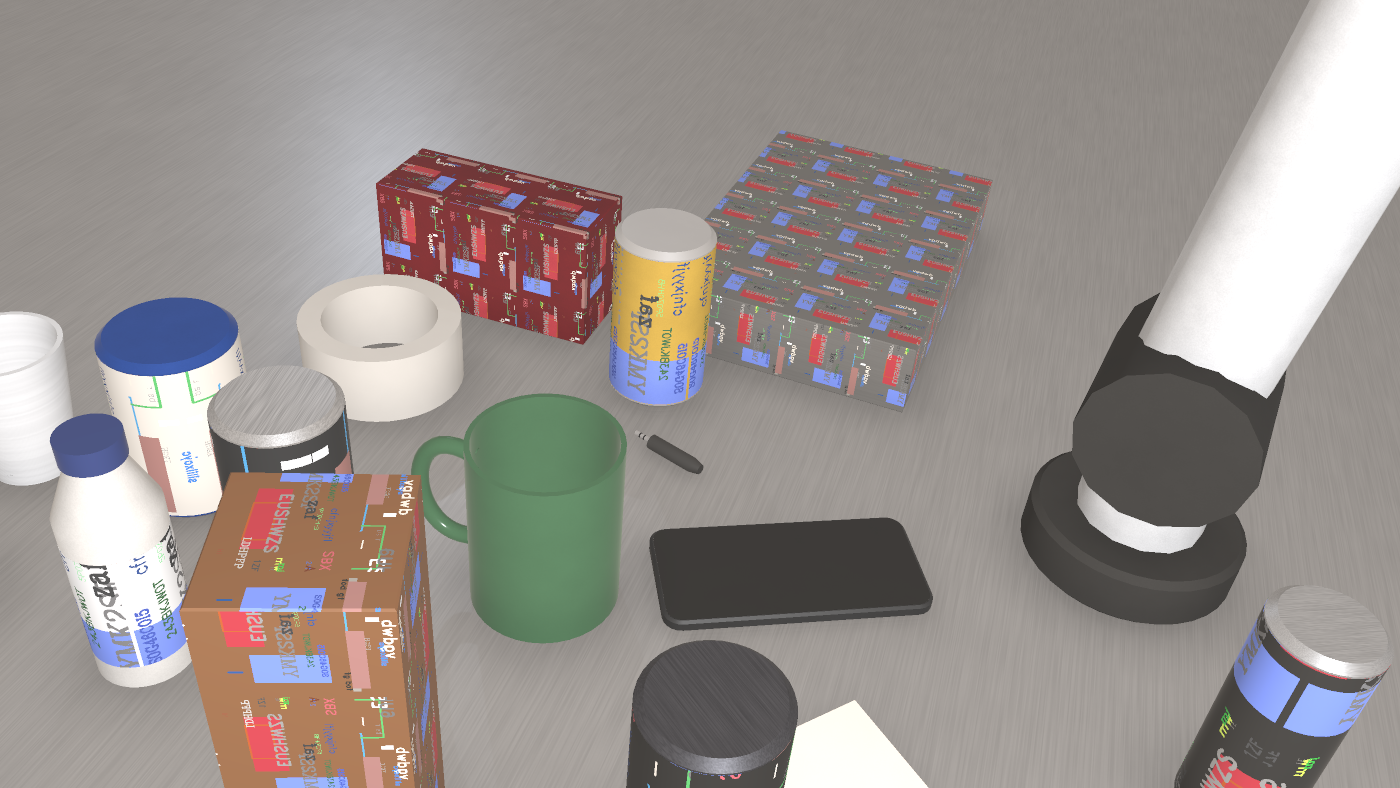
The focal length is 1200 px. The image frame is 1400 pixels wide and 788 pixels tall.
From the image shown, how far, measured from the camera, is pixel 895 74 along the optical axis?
1.351 meters

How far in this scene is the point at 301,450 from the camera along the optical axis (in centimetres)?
58.7

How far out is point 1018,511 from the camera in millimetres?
766

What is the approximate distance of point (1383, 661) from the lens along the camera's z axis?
504 millimetres

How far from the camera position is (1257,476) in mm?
617

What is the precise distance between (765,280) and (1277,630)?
44.4 cm

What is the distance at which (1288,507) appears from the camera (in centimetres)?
79.1

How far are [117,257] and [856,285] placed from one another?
56.2cm

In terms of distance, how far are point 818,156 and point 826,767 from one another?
597mm

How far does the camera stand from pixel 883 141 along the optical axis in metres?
1.203

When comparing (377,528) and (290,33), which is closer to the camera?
(377,528)

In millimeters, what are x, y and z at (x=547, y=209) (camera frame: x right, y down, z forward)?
(-107, -130, 845)

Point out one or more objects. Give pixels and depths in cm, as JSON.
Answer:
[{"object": "box", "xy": [502, 241], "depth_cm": 84.7}, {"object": "can", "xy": [660, 305], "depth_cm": 76.9}]

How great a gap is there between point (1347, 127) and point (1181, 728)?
315 millimetres

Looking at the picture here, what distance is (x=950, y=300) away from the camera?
3.164 feet

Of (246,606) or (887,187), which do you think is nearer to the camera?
(246,606)

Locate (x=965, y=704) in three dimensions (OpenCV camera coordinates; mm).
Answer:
(141, 165, 637)

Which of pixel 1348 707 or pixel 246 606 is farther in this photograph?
pixel 1348 707
